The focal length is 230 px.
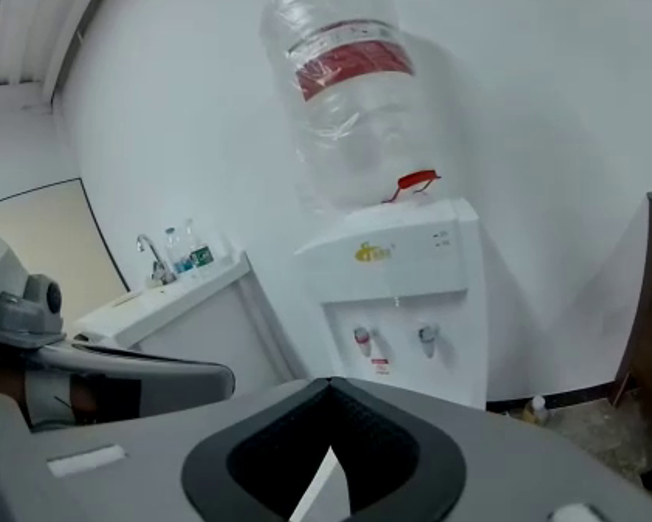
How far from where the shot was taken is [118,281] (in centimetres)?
133.8

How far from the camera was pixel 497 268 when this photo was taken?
1.620ft

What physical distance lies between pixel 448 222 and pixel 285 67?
1.129 ft

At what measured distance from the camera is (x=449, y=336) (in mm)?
337

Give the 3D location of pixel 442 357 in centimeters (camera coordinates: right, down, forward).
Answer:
(20.1, 16.8, 36.5)

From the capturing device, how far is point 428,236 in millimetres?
279

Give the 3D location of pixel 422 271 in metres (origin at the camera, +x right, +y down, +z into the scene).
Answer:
(0.129, 0.015, 0.299)

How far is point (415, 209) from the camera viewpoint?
1.108 feet

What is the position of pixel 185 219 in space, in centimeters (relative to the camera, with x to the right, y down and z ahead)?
(-56.4, -16.5, 85.1)

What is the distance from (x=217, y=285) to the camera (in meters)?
0.69

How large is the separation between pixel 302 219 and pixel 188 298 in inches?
15.42

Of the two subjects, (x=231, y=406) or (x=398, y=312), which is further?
(x=398, y=312)

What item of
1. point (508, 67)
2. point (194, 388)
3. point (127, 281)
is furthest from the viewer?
point (127, 281)

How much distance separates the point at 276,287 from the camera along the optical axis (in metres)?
0.79

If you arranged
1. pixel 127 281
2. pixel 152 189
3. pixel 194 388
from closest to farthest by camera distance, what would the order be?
pixel 194 388, pixel 152 189, pixel 127 281

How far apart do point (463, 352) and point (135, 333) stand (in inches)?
27.08

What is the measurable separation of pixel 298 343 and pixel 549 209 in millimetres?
881

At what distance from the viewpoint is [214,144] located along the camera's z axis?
2.192 feet

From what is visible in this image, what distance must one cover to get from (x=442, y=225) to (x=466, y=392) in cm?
32.0

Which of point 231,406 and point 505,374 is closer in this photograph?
point 231,406

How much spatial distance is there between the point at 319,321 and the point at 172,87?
3.117ft

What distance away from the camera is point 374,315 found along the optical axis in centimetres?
39.2

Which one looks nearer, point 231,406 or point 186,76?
point 231,406
